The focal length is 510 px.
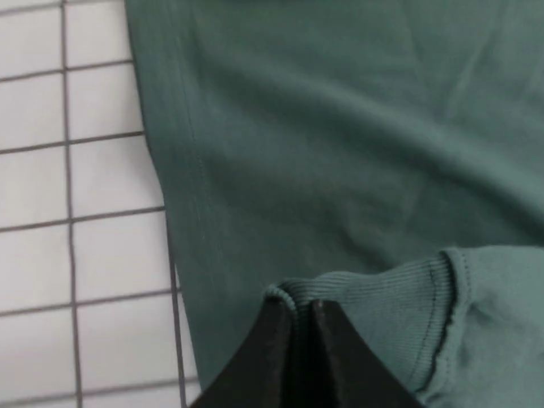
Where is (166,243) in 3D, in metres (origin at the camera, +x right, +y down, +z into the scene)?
(-0.052, 0.020, 0.256)

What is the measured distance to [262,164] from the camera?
0.257 m

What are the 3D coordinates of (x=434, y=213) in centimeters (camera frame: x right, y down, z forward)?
(7.6, 0.5, 23.7)

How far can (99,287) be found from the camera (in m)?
0.254

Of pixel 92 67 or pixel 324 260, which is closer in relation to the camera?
pixel 324 260

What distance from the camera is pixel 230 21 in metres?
0.275

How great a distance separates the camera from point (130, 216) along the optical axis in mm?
261

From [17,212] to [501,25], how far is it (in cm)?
26.2

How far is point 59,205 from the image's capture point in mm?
266

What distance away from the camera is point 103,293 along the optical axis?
25.4 centimetres

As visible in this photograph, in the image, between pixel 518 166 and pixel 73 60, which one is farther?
pixel 73 60

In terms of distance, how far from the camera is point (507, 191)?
0.228m

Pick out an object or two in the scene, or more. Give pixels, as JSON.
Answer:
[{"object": "ribbed sleeve cuff", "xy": [371, 294]}]

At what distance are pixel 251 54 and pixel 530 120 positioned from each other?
14.2 cm

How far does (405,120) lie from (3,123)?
0.210 m

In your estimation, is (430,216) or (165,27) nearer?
(430,216)

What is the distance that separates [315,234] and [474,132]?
0.090 meters

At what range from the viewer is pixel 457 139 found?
0.789 ft
